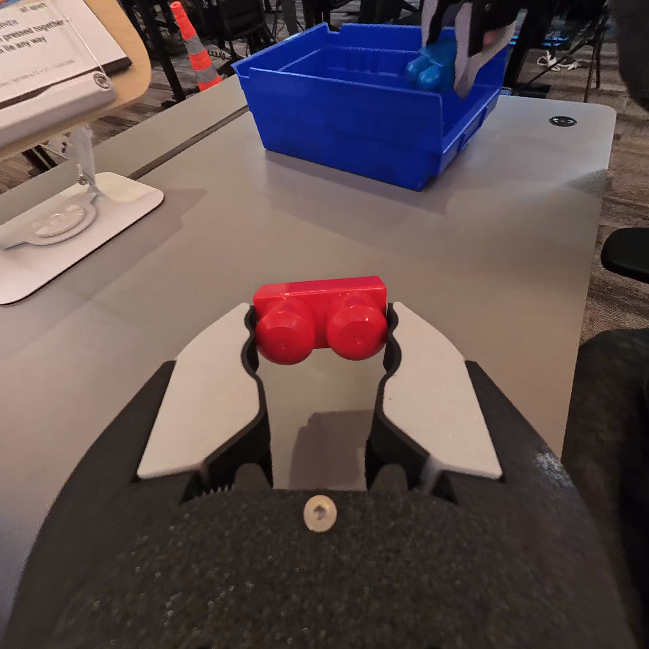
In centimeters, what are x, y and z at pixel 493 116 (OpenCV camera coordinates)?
(26.7, -33.0, 43.1)

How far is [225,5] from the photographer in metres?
2.044

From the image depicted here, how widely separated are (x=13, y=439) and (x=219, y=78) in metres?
2.020

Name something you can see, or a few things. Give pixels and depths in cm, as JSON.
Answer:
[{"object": "red two-stud block", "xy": [319, 321], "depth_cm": 12.8}, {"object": "grey table", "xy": [351, 217], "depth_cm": 32.3}]

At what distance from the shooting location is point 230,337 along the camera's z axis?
0.326 ft

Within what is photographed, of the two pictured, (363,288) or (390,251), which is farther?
(390,251)

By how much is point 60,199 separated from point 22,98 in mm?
204

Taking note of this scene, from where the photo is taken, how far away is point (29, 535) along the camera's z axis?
0.173 meters

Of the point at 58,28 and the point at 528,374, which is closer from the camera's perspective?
the point at 528,374

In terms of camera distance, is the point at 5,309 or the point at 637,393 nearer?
the point at 637,393

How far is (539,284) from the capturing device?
248 millimetres

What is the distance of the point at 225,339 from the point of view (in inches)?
3.89

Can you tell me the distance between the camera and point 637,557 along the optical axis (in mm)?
188

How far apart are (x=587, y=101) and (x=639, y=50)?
2650mm

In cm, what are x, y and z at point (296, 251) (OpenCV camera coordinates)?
(-3.1, -8.0, 29.9)

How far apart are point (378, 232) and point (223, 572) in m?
0.308

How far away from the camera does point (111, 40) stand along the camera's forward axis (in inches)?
10.48

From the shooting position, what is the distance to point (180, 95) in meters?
2.285
